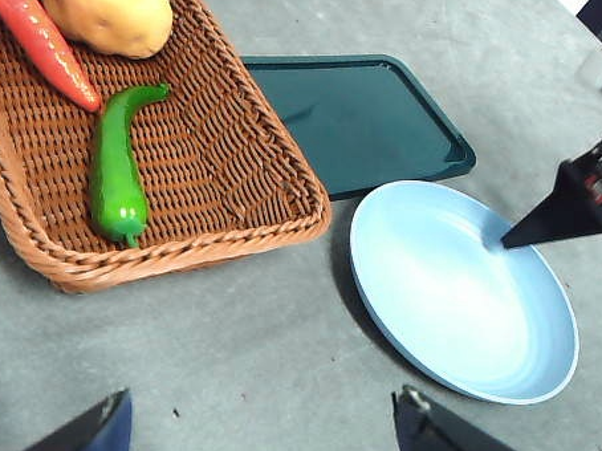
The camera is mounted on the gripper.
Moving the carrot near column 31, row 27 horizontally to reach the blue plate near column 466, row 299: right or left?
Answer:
Right
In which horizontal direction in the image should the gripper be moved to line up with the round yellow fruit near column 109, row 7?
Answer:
Left
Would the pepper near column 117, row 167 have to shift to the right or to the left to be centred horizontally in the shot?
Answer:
Right
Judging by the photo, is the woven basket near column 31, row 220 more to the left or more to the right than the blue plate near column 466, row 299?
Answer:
Left
